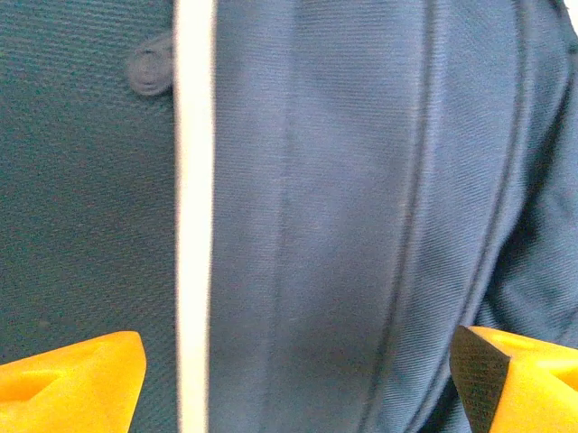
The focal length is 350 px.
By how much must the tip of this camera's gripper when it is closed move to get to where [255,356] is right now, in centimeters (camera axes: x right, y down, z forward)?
(-1.4, 1.1, 1.9)

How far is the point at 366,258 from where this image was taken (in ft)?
0.351

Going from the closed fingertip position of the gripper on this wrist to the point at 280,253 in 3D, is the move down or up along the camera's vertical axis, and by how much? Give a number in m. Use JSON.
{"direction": "up", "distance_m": 0.024}

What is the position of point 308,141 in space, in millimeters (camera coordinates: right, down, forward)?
(4, -21, 97)

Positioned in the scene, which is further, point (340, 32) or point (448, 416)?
point (448, 416)

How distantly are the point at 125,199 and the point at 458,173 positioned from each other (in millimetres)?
100

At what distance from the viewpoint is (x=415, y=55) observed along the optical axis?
0.301 feet

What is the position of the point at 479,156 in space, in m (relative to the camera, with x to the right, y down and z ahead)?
(0.057, -0.019, 0.107)

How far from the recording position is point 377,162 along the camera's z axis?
100mm

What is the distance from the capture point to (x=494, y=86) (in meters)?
0.105

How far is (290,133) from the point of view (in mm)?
95

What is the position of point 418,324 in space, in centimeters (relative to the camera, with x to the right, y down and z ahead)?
(4.1, 3.5, 11.4)

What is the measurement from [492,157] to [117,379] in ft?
0.397

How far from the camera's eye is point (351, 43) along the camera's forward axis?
9.1 centimetres

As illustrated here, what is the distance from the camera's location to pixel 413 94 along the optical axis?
9.4 centimetres

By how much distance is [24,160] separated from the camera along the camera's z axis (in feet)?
0.343

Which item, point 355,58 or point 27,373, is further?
point 355,58

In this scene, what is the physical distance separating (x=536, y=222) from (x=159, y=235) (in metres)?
0.124

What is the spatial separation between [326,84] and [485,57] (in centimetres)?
4.9

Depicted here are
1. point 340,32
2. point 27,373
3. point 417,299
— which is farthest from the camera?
point 417,299

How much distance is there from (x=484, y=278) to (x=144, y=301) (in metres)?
0.112

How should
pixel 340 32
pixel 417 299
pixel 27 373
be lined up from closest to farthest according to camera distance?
pixel 27 373 < pixel 340 32 < pixel 417 299

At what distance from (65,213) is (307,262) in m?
0.076

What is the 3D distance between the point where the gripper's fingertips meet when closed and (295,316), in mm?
16

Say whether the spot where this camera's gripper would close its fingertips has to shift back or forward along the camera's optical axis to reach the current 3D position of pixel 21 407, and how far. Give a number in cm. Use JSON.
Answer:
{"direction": "back", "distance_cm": 3.5}

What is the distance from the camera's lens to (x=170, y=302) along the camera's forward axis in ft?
0.364

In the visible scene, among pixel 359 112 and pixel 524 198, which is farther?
pixel 524 198
